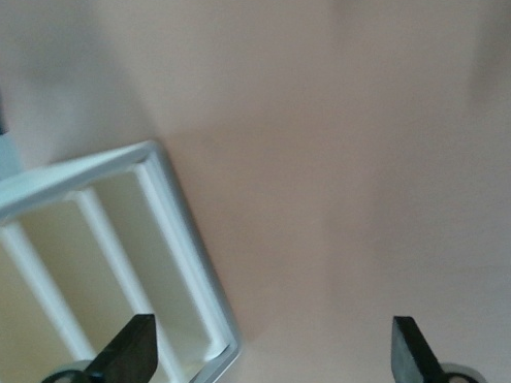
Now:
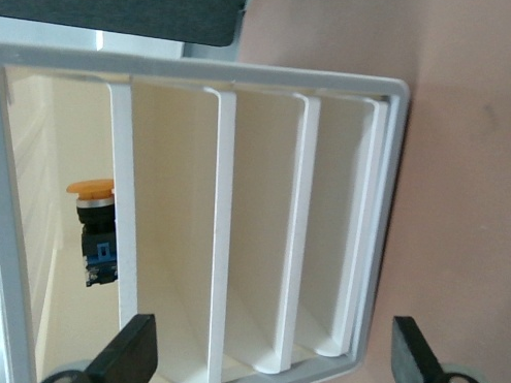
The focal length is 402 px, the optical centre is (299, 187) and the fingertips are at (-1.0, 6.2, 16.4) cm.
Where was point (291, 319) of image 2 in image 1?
[167, 350]
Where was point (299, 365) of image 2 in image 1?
[196, 378]
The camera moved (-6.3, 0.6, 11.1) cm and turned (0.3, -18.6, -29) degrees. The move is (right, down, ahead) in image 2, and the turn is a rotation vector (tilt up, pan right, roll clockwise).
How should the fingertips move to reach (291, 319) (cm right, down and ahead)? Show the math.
Match in image 1: (167, 350)
Lens distortion: small
Without the rotation = (167, 350) rotated by (-0.3, 18.6, 29) degrees = (239, 293)
Parallax in x = 239 − 291 = -52 px
Pixels from centre = 239 − 299 = -60 px
Depth = (focal length × move right − pixels from centre × move ahead) / parallax = (402 × (-6.3) − (-60) × 11.1) / (-52) = (-2532.6 − (-666)) / (-52) = -1866.6 / (-52) = 35.9 cm
Right of the camera = (x − centre x) × depth / focal length = (291 − 299) × 35.9 / 402 = -0.7 cm
Down from the camera = (y − centre y) × depth / focal length = (319 − 187) × 35.9 / 402 = 11.8 cm
From the fingertips = (right, down, depth) − fingertips = (-0.7, 11.8, 35.9) − (-1.0, 6.2, 16.4) = (0.3, 5.6, 19.5) cm
Between the fingers? no
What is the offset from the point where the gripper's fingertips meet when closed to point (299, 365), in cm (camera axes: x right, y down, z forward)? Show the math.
Match in image 1: (196, 378)
Lens distortion: small
Without the rotation = (196, 378) rotated by (-0.3, 18.6, 29) degrees = (248, 330)
Parallax in x = 248 − 299 = -51 px
Pixels from centre = 248 − 299 = -51 px
Depth = (focal length × move right − pixels from centre × move ahead) / parallax = (402 × (-6.3) − (-51) × 11.1) / (-51) = (-2532.6 − (-566.1)) / (-51) = -1966.5 / (-51) = 38.6 cm
Right of the camera ≈ 0.0 cm
Down from the camera ≈ 17.3 cm
From the fingertips = (right, down, depth) − fingertips = (0.0, 17.3, 38.6) − (-1.0, 6.2, 16.4) = (1.0, 11.1, 22.2) cm
Between the fingers? no
